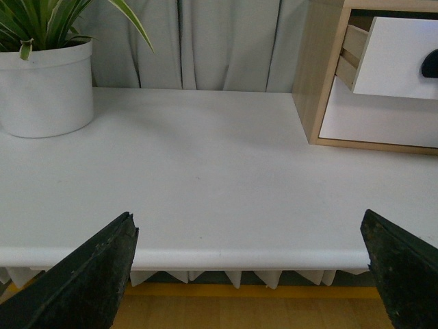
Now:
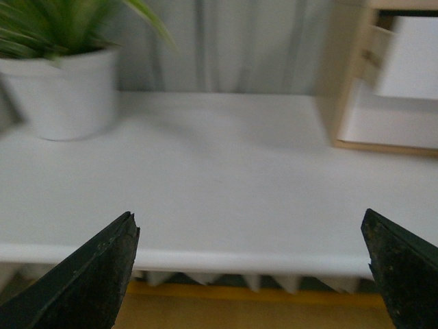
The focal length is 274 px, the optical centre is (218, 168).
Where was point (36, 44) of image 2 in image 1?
[3, 35]
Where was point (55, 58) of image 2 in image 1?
[25, 52]
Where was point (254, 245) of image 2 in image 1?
[237, 242]
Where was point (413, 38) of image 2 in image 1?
[387, 38]
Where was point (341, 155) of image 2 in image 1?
[319, 152]
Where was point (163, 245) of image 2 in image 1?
[144, 245]
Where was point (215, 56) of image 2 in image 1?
[194, 52]
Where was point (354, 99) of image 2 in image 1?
[332, 97]
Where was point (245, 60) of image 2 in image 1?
[225, 57]
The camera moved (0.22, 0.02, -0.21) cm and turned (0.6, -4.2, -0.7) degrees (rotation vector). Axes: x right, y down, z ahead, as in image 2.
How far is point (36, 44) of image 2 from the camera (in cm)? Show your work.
In image 1: (3, 35)
Lens distortion: small
Without the rotation = (3, 35) rotated by (-0.6, 4.2, 0.7) degrees = (36, 43)
Shift in y = 43 − 44 = -1 px, too small to triangulate
Depth by eye ≈ 37.5 cm
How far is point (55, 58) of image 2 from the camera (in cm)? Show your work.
In image 1: (25, 52)
Lens distortion: small
Without the rotation = (25, 52) rotated by (-0.6, 4.2, 0.7) degrees = (56, 59)
Shift in x = 56 − 55 = 1 px, too small to triangulate
Depth by eye ≈ 36.1 cm
